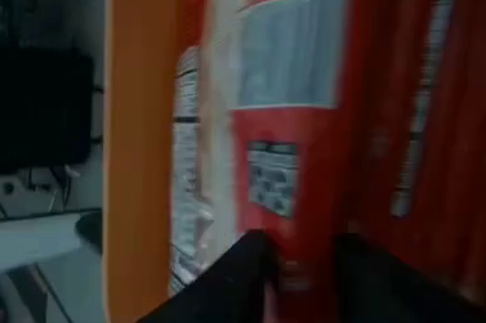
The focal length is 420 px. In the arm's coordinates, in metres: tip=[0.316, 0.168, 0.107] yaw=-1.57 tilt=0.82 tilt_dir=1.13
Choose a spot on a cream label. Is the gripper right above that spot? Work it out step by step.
Cream label: pixel (284, 149)
Where the gripper would land: (307, 253)
Offset right in the picture ≈ 0.001 m
Offset up in the picture ≈ 0.027 m
Picture right, in the arm's axes = (cos(yaw), sin(yaw)) = (cos(-1.57), sin(-1.57)) = (0.001, -1.000)
Picture up, in the arm's axes = (-sin(yaw), cos(yaw)) = (1.000, 0.001)
Move = offset right × picture right + offset up × picture up = 0.001 × (0.001, -1.000) + 0.027 × (1.000, 0.001) = (0.027, -0.001) m
Target = tip + move = (0.316, 0.168) + (0.027, -0.001) = (0.343, 0.167) m
Distance to move = √(0.027² + (-0.001)²) = 0.027 m
Lined up (within 0.02 m)? 0.027 ≥ 0.02, so no
